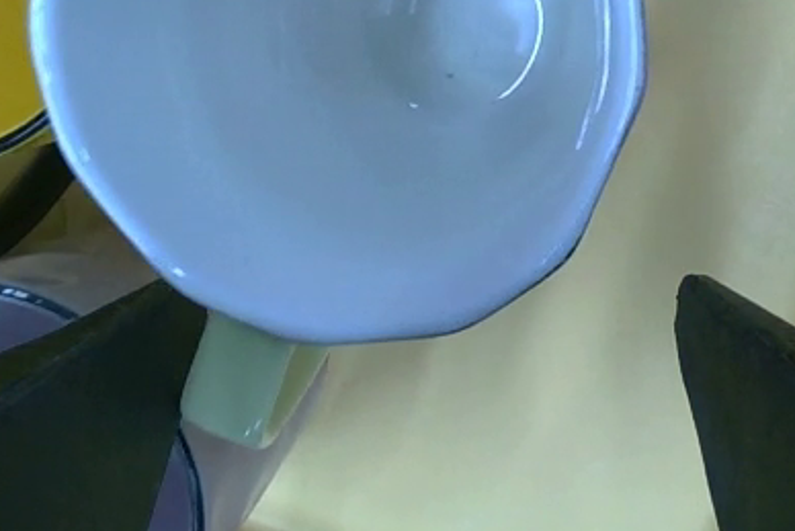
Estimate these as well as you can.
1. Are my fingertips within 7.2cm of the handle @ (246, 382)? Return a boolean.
True
